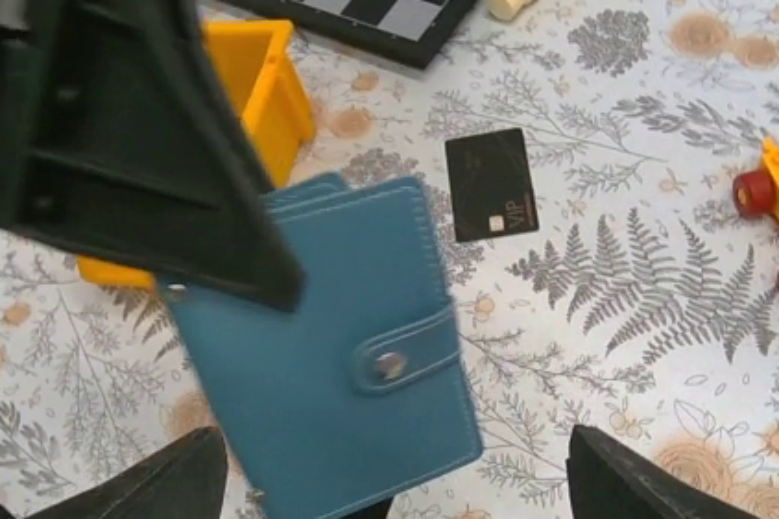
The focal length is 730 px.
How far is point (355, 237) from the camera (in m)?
0.212
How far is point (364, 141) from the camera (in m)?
0.518
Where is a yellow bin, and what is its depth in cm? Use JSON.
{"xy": [246, 50], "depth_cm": 48.7}
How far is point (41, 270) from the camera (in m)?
0.528
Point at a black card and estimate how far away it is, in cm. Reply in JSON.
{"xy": [493, 198], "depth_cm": 47.7}
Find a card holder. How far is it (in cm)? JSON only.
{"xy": [340, 401], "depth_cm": 22.9}
